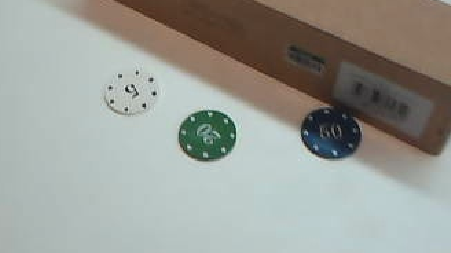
| width across the blue chip located at (330,134) (centimeters) | 3.8 |
| Distance (the rectangular box located at (286,10), the blue chip located at (330,134)) (centimeters) | 8.8 |
| the rectangular box located at (286,10) observed depth (centimeters) | 39.7 |
